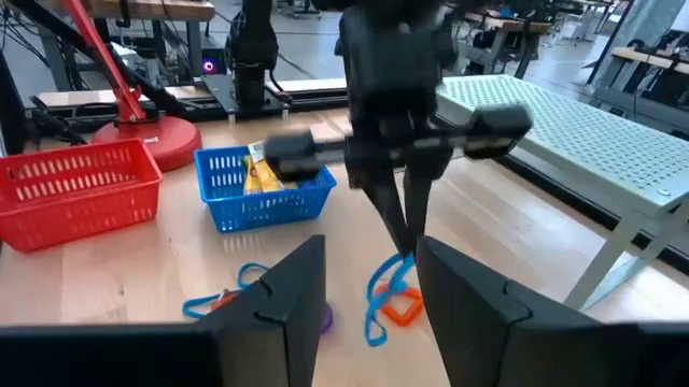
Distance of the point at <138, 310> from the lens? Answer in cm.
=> 30.9 cm
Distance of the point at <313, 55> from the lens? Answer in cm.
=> 408.4 cm
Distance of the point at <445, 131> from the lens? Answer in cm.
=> 27.1 cm
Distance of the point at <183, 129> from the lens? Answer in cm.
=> 53.7 cm
